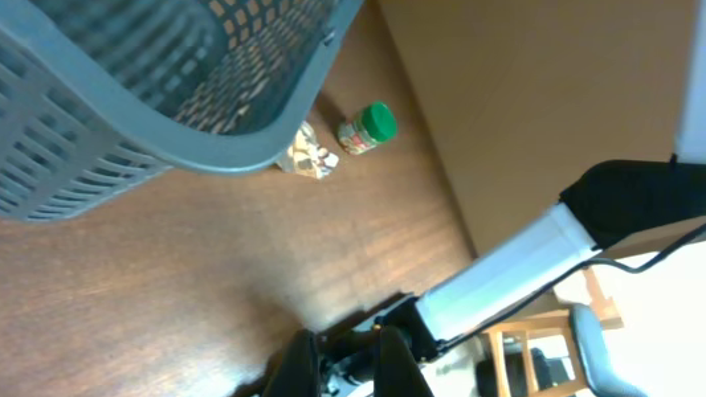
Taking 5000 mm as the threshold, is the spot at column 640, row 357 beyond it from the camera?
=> No.
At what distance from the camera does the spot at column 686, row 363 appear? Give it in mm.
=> 2465 mm.
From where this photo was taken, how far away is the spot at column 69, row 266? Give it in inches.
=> 15.2 in.
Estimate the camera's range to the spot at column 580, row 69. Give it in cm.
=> 83.3 cm.
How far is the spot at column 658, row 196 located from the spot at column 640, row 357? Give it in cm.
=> 293.6 cm.
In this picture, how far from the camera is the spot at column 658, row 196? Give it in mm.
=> 332 mm.
